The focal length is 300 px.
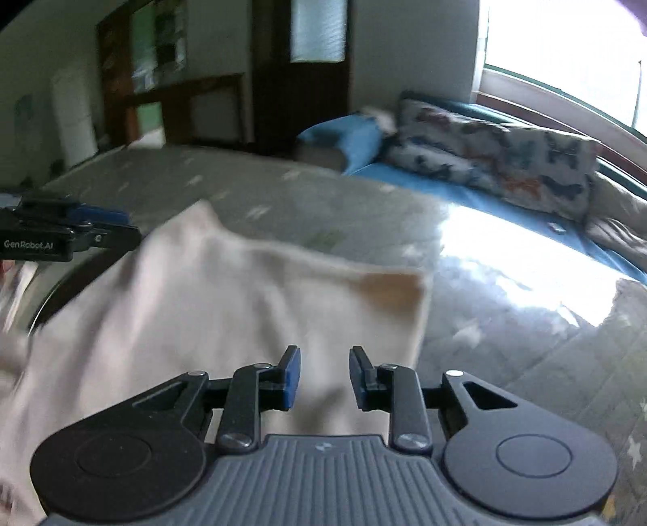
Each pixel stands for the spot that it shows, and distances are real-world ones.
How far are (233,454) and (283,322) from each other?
0.152 metres

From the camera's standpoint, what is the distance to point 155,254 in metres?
0.236

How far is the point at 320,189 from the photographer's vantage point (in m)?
0.368

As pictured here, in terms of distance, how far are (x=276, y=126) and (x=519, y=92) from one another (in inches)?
77.12

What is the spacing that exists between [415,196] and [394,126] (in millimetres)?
1318

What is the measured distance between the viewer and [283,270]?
0.812 feet

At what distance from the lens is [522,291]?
236mm

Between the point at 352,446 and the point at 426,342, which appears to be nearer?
the point at 352,446

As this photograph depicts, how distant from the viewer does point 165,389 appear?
0.248 feet

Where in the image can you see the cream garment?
[227,307]

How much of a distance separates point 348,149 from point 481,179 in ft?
2.181

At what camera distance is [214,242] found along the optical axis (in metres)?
0.276

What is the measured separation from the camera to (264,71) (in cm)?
193.6

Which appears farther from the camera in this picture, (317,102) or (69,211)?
(317,102)

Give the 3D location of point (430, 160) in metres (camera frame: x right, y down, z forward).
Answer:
(0.508, -0.575, 1.287)

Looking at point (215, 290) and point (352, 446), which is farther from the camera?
point (215, 290)

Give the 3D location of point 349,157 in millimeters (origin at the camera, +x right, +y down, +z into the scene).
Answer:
(100, -491, 1119)

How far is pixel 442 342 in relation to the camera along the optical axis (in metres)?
0.195
